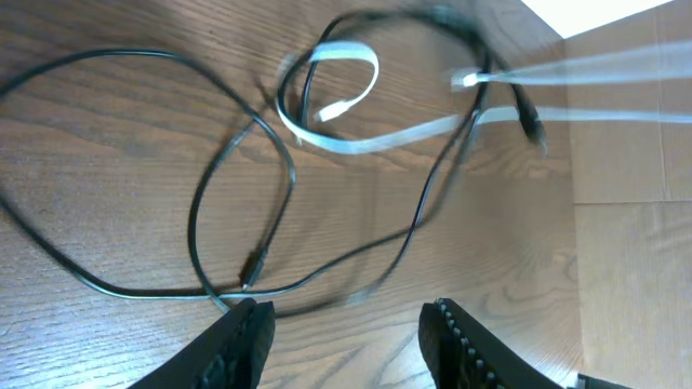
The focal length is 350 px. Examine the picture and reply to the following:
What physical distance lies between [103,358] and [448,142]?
430 millimetres

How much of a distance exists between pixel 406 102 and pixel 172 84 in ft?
0.867

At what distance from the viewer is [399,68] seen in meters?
0.417

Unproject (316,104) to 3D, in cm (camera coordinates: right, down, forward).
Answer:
(-3.0, -8.5, 33.1)

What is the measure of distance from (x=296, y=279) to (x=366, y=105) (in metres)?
0.193

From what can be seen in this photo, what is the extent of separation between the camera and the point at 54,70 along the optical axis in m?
0.202

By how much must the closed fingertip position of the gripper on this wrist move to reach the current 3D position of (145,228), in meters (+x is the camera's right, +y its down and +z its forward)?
(-0.133, -0.012, 0.135)

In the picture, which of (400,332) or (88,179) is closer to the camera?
(88,179)

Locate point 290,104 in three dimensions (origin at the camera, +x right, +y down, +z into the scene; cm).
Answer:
(-5.1, -8.0, 31.1)

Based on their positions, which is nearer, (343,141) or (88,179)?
(88,179)

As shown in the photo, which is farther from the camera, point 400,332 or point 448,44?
point 448,44

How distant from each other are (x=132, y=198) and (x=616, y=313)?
38.63 inches

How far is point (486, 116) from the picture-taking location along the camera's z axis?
0.561 meters

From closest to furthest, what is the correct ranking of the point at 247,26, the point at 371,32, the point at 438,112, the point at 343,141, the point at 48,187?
the point at 48,187, the point at 247,26, the point at 343,141, the point at 371,32, the point at 438,112

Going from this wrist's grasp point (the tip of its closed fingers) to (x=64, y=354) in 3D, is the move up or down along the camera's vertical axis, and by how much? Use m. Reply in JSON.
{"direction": "down", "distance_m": 0.058}

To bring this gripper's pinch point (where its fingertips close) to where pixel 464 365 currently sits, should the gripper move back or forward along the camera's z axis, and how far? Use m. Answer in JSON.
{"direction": "back", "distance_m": 0.029}

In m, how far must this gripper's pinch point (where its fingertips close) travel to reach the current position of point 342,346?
0.267

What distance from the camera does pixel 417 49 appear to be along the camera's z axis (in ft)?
1.459

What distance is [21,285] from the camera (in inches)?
7.41

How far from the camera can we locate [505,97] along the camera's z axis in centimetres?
61.5

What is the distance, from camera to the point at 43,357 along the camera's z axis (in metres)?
0.193

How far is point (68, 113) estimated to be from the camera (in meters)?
0.205

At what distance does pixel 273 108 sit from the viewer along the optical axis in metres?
0.299

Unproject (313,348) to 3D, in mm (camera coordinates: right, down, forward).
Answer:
(-32, 138, 315)

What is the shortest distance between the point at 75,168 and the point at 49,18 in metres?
0.087

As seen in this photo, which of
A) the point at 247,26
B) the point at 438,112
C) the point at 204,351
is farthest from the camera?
the point at 438,112

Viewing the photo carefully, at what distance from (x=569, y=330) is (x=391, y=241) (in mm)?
653
